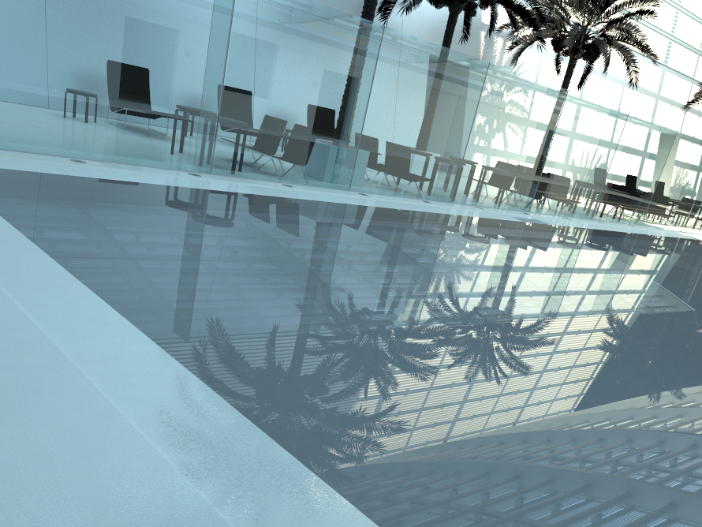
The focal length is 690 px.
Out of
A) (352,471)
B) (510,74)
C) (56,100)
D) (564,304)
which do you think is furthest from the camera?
(510,74)

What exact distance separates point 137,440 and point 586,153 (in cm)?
1632

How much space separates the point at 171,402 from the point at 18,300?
1.45m

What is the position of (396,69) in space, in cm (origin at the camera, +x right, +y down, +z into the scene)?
(76, -323, 1263)

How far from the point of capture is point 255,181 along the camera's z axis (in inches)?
439

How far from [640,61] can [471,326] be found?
28.7 meters

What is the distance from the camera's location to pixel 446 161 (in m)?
14.2

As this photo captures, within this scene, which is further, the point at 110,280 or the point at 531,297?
the point at 531,297

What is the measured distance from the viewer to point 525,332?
6.04 m

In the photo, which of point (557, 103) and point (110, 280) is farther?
point (557, 103)

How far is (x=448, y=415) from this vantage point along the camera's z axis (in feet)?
12.6

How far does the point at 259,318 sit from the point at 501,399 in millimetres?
1731

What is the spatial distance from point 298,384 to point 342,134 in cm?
892

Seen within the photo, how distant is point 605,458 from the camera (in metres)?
3.73

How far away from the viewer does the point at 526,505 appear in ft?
9.86

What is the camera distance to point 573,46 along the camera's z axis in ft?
75.5

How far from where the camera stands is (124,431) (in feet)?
9.13

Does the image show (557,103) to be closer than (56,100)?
No

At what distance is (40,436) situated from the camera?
260 cm

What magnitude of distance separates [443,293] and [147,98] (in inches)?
211

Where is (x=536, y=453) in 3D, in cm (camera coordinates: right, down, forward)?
(100, 101, 359)

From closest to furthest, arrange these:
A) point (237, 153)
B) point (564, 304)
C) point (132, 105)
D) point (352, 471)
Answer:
1. point (352, 471)
2. point (564, 304)
3. point (132, 105)
4. point (237, 153)

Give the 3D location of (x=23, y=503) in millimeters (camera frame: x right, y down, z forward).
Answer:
(-1097, 789, 2169)
